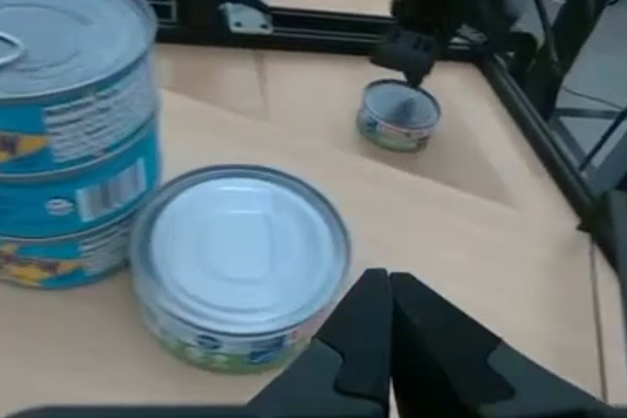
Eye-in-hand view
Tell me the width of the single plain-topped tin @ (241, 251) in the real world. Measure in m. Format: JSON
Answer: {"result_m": 0.081}
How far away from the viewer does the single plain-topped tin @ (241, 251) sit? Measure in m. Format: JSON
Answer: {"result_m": 0.209}
